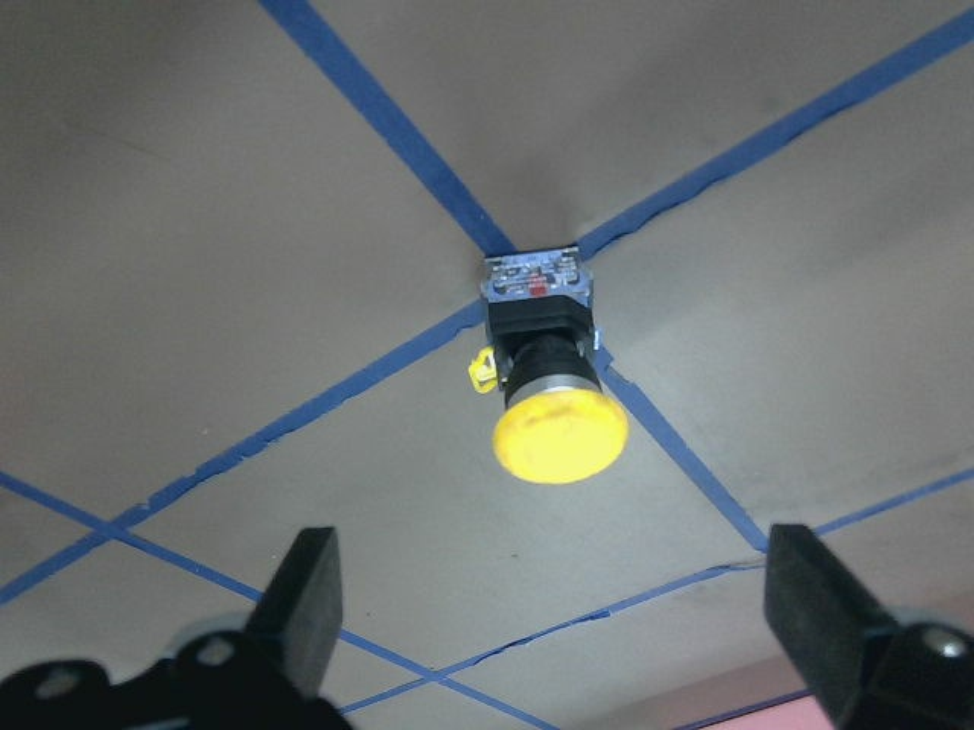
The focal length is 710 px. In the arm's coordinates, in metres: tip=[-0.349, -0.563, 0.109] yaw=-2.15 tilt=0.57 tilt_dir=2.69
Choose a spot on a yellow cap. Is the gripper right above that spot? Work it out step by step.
Yellow cap: pixel (559, 437)
Where the gripper would land: (526, 371)
Gap right in the picture ≈ 0.008 m
Gap up in the picture ≈ -0.014 m
Picture right, in the arm's axes = (cos(yaw), sin(yaw)) = (cos(-2.15), sin(-2.15)) = (-0.547, -0.837)
Picture up, in the arm's axes = (-sin(yaw), cos(yaw)) = (0.837, -0.547)
Move = gap right × picture right + gap up × picture up = 0.008 × (-0.547, -0.837) + (-0.014) × (0.837, -0.547) = (-0.016, 0.001) m
Target = tip + move = (-0.349, -0.563) + (-0.016, 0.001) = (-0.365, -0.562) m
Length of the move = √((-0.016)² + 0.001²) = 0.016 m
Lined up (within 0.02 m)? 0.016 < 0.02, so yes
